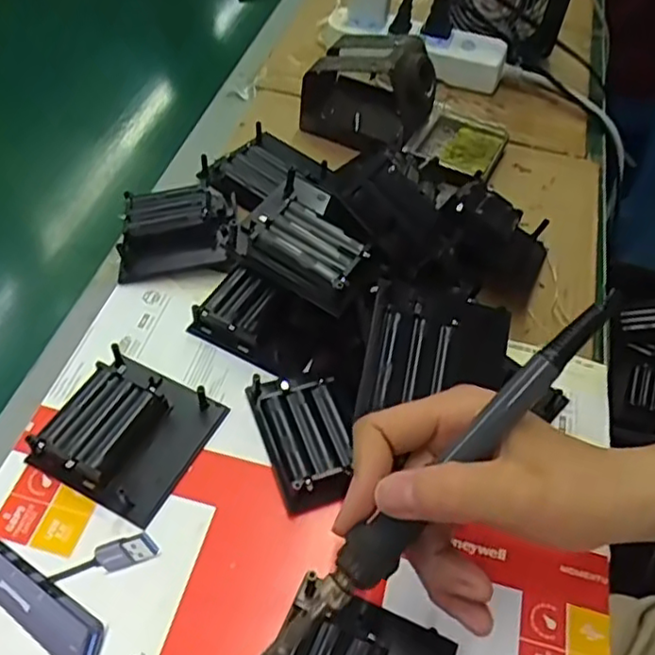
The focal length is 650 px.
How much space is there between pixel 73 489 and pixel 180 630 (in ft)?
0.31

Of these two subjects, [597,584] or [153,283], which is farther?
[153,283]

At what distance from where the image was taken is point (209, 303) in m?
0.40

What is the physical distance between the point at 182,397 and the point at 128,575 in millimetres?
102

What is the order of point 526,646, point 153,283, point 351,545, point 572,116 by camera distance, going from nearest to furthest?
point 351,545, point 526,646, point 153,283, point 572,116

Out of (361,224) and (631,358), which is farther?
(631,358)

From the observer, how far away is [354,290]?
35.3cm

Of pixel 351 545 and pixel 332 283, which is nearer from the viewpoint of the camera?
pixel 351 545

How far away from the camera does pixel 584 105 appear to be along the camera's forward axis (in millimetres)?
582

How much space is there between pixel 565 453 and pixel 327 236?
172 millimetres

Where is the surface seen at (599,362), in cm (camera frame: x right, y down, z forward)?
(17.3, 2.2, 41.5)

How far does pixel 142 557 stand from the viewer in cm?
32.3

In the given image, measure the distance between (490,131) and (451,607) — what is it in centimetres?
39.8

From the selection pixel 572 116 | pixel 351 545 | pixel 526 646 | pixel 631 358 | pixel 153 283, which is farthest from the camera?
pixel 631 358

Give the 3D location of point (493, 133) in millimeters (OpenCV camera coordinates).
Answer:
(136, -159, 535)

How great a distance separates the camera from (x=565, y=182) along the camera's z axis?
20.73 inches

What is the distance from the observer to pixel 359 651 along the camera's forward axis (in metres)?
0.29

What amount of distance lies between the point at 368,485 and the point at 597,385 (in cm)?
22.6

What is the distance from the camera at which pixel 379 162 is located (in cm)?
35.5

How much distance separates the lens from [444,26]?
605 millimetres

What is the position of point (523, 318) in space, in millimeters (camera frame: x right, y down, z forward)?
(127, -6, 424)

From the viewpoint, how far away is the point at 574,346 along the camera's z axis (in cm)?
26.2

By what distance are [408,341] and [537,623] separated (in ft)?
0.49
